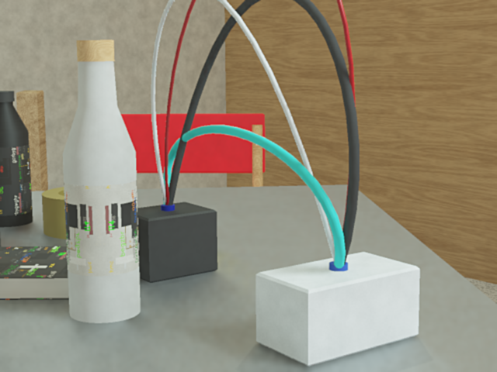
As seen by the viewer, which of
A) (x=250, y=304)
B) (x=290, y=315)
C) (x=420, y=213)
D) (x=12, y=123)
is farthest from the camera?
(x=420, y=213)

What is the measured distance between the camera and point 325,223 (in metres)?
0.643

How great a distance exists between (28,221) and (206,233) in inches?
13.84

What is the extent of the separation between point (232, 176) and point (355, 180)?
437.8 cm

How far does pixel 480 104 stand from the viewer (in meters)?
3.666

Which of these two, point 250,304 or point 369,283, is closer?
point 369,283

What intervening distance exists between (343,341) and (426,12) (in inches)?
133.91

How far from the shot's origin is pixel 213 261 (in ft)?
2.830

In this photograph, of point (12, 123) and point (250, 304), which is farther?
point (12, 123)

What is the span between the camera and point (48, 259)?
836 mm

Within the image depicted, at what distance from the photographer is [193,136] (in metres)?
0.814

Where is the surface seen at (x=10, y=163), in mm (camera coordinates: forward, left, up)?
(1079, 300, 28)

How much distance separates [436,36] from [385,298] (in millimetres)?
3328

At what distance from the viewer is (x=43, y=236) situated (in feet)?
3.386

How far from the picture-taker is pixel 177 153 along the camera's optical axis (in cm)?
84.2

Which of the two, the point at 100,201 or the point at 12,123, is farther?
the point at 12,123

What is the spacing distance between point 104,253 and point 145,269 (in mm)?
133

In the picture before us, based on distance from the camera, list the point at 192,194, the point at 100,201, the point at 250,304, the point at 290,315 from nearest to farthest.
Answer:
the point at 290,315
the point at 100,201
the point at 250,304
the point at 192,194

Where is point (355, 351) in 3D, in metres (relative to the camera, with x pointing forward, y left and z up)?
(0.629, -0.079, -0.122)

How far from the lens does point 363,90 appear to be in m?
4.156

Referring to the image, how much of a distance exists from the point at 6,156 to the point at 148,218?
1.120ft

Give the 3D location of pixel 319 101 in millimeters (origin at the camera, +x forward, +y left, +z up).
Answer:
(4385, -364, 436)

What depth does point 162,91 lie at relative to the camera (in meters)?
4.652
